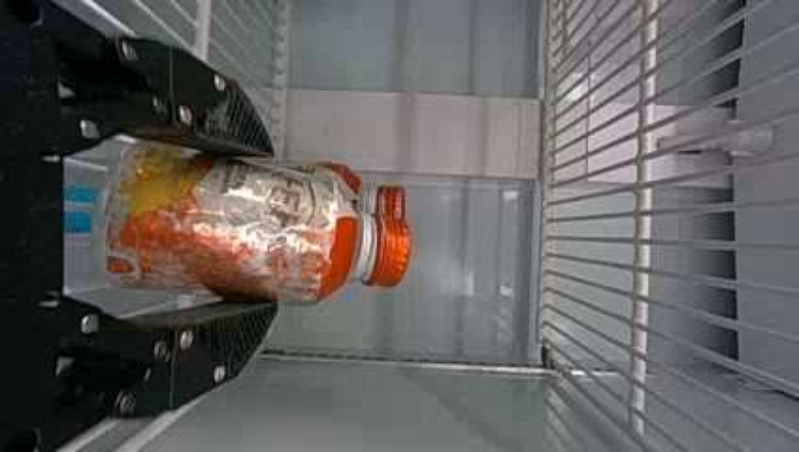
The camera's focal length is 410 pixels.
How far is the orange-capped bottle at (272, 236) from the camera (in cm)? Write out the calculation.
Actual span ≈ 13.0 cm
Endpoints: (109, 209), (410, 259)
Apparent span = sqrt((410 - 109)^2 + (259 - 209)^2) = 305 px
Depth = focal length * actual span / apparent span = 410 * 13.0 / 305 = 17.5 cm
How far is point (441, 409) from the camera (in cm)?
30.1
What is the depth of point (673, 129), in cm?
42.1
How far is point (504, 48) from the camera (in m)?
0.445
